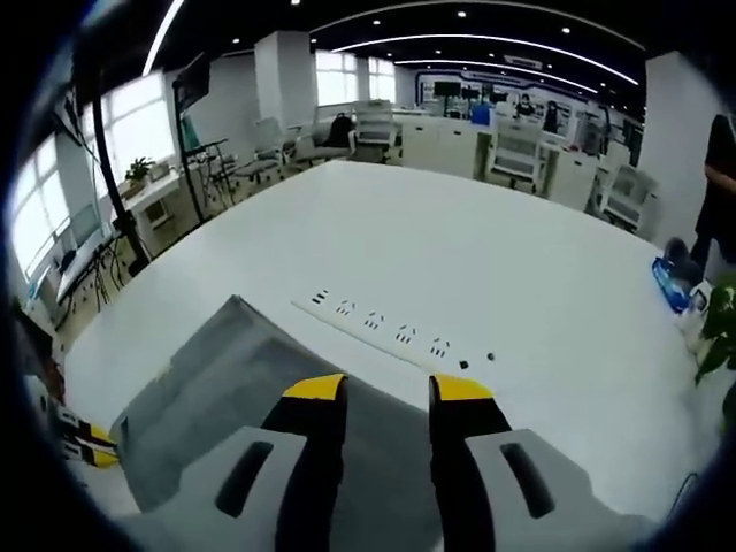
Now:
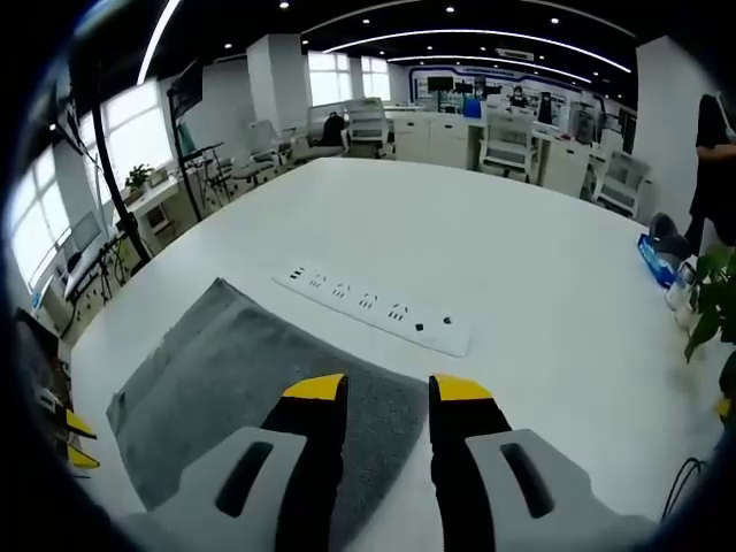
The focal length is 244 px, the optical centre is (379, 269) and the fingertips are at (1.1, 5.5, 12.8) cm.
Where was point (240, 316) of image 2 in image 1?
[255, 338]
